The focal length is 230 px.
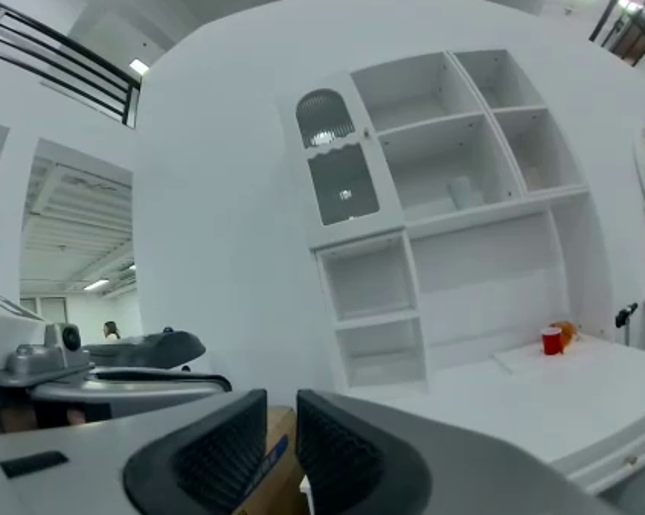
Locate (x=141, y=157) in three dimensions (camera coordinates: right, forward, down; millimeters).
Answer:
(-1387, 1423, -842)

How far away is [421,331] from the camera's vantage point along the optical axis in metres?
0.64

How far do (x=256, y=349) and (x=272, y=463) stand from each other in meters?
0.51

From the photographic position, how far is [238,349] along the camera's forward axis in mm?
1017

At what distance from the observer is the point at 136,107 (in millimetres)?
1661

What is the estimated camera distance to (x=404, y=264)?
2.476 ft

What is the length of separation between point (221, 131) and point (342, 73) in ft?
2.57

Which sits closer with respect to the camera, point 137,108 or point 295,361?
point 295,361

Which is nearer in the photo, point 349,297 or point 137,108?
point 349,297

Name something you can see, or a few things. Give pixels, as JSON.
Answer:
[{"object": "red cup", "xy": [555, 340]}]

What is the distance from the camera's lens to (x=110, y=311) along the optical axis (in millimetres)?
4154

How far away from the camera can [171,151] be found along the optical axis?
1309 mm

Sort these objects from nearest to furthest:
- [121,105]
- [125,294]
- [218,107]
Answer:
[218,107]
[121,105]
[125,294]

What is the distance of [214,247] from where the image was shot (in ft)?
3.67

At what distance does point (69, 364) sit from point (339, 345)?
684 millimetres

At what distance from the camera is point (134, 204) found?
1.38 metres

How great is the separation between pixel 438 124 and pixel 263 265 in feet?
2.89

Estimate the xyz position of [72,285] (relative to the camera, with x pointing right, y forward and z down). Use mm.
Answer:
(-5496, 3291, 484)
